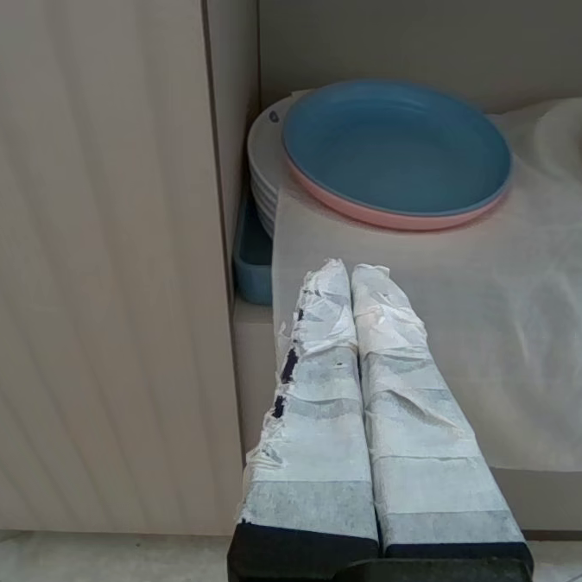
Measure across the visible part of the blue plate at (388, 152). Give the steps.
True span ≈ 22.5 cm
Edges: (282, 129), (507, 179)
Span in the image = √((507 − 282)² + (179 − 129)²) = 230 px
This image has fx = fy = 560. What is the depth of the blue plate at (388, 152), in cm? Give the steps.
Depth = focal length × true span ÷ span in the image = 560 × 22.5 ÷ 230 = 54.8 cm
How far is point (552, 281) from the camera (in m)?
0.48
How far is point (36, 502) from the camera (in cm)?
79.9
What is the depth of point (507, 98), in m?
0.81
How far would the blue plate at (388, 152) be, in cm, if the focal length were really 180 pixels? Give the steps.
Depth = focal length × true span ÷ span in the image = 180 × 22.5 ÷ 230 = 17.6 cm
